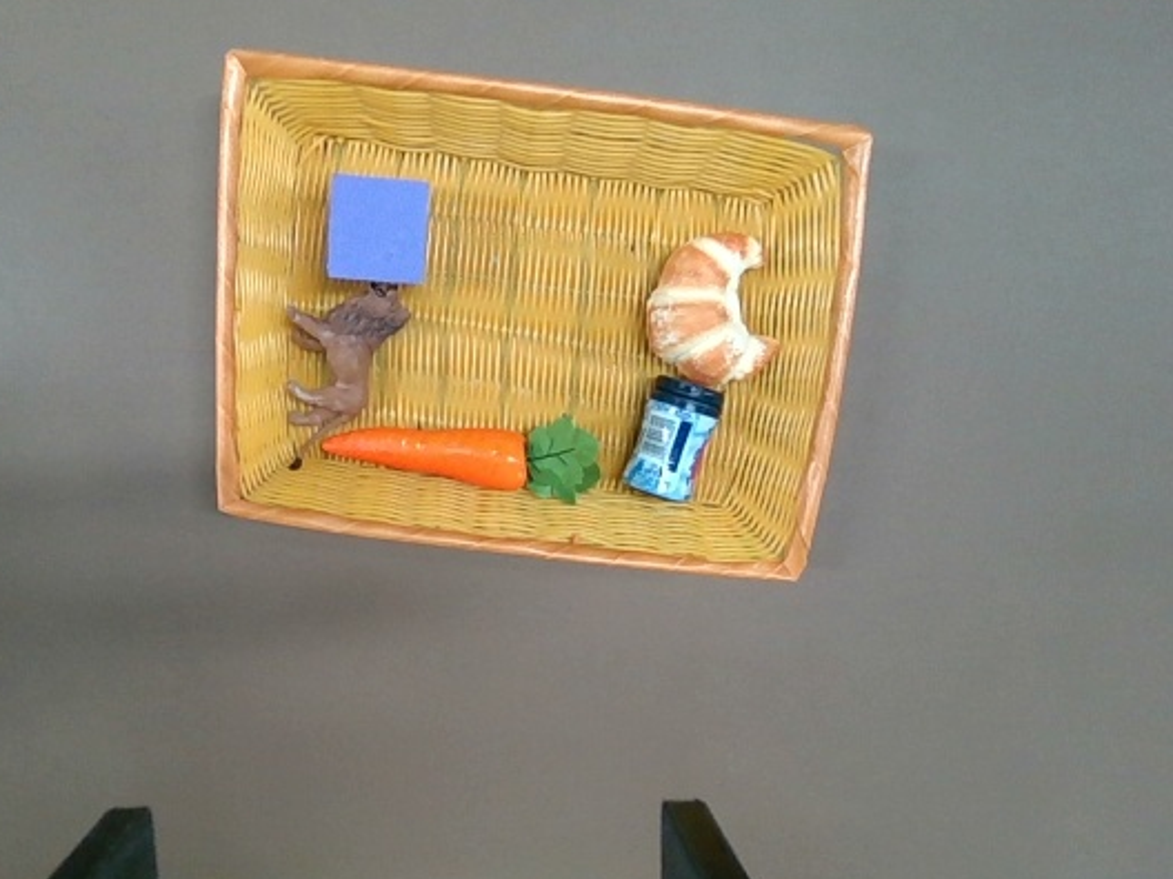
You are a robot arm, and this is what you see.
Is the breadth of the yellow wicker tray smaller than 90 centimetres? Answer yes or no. Yes
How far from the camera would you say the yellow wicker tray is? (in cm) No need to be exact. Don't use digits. Fifty-seven centimetres
